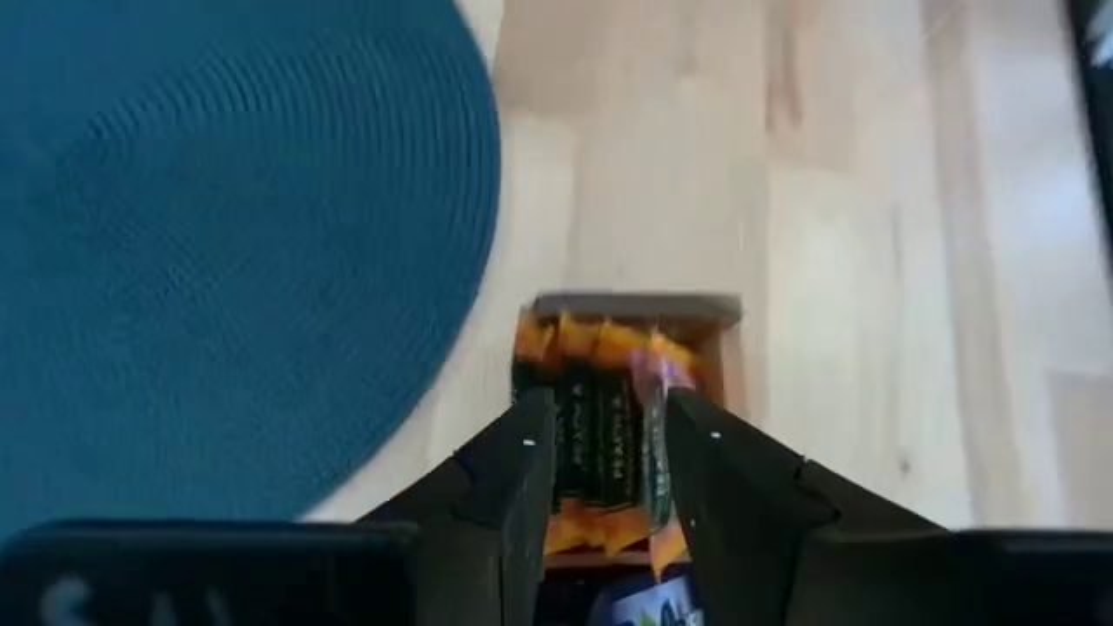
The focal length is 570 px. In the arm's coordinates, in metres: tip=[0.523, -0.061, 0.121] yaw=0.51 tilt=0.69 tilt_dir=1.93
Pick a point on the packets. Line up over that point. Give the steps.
Packets: at (600, 392)
Going straight down, the gripper lands at: (573, 448)
Offset right in the picture ≈ 0.009 m
Offset up in the picture ≈ 0.017 m
Picture right, in the arm's axes = (cos(yaw), sin(yaw)) = (cos(0.51), sin(0.51)) = (0.873, 0.488)
Picture up, in the arm's axes = (-sin(yaw), cos(yaw)) = (-0.488, 0.873)
Move = offset right * picture right + offset up * picture up = 0.009 * (0.873, 0.488) + 0.017 * (-0.488, 0.873) = (0.000, 0.019) m
Target = tip + move = (0.523, -0.061) + (0.000, 0.019) = (0.523, -0.042) m
Length of the move = sqrt(0.000^2 + 0.019^2) = 0.019 m
Lined up before the move (within 0.02 m)? 0.019 < 0.02, so yes
